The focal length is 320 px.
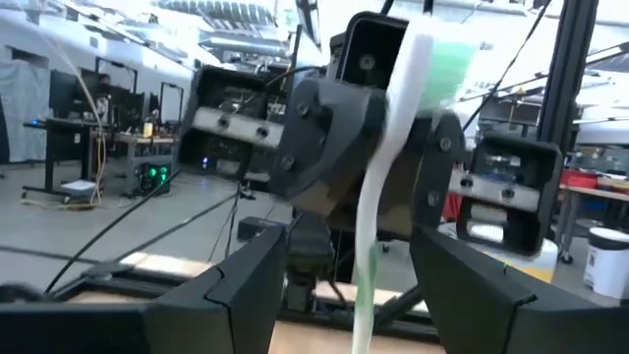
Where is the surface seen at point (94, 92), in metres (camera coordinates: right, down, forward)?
(-2.899, -1.138, 4.110)

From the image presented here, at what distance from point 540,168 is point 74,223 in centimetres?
388.4

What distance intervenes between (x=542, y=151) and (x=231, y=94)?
0.15m

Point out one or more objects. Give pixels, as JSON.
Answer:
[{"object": "single green-and-white toothbrush", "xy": [369, 206]}]

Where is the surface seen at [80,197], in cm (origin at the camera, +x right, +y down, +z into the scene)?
(-271.7, 19.4, 361.2)

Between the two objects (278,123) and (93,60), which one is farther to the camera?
(93,60)

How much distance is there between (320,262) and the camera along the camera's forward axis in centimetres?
51.7

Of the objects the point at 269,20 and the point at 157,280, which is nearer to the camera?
the point at 157,280

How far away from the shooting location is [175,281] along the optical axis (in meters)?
0.57

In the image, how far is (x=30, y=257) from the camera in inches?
92.38

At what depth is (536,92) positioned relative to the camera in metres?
4.20

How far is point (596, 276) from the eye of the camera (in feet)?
10.21

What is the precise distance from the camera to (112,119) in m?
4.22

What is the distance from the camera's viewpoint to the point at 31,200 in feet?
11.62

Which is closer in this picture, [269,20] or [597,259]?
[597,259]

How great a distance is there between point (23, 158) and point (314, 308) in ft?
18.98

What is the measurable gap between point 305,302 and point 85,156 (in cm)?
474.9

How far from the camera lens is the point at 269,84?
6.45 inches
